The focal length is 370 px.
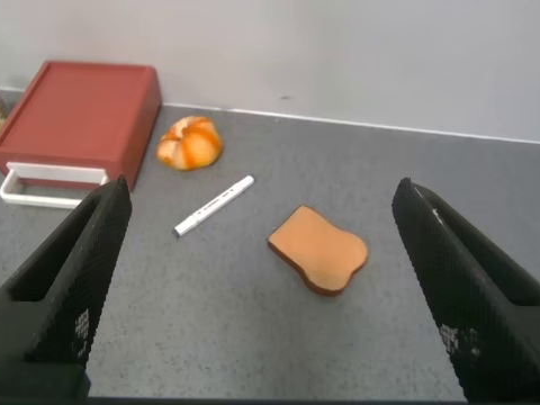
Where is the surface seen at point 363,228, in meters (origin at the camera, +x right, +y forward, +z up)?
(0.132, 0.536, -0.038)

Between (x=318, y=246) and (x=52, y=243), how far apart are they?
1.394ft

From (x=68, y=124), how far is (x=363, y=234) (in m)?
0.46

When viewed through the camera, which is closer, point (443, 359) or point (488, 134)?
point (443, 359)

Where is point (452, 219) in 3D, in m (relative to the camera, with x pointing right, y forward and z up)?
(0.049, 0.103, -0.005)

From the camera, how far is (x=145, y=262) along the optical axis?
1.577ft

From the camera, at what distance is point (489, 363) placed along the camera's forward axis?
0.267 feet

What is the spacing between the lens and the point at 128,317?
17.19 inches

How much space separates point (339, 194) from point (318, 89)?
0.598 feet

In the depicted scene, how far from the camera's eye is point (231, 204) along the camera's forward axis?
54.4cm

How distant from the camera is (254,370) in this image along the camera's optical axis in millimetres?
415

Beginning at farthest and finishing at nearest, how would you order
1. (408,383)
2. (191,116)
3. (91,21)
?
(191,116) → (91,21) → (408,383)

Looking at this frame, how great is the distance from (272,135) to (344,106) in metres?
0.13

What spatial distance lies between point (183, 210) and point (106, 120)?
7.04 inches

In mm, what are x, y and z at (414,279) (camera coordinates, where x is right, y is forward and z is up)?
(187, 494, -101)

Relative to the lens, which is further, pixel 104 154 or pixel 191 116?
pixel 191 116

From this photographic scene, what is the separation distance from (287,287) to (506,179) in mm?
399

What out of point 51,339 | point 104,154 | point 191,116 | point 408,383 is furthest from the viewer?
point 191,116

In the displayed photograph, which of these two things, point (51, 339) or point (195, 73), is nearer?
point (51, 339)

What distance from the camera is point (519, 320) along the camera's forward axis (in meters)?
0.08

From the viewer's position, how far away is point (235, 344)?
430 millimetres

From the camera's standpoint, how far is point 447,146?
64.2cm

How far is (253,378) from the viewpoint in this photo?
41.1cm
